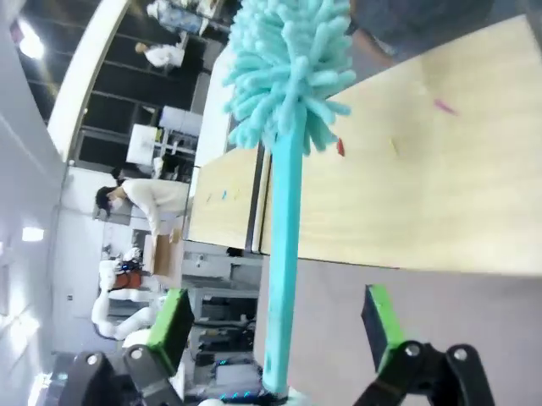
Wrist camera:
the spot at column 383, row 103 distance from viewpoint - 27.9 cm
depth diff the spot at column 432, row 310 - the spot at column 518, row 233 - 36.5 cm
the spot at column 469, row 63 camera range - 19.7 cm
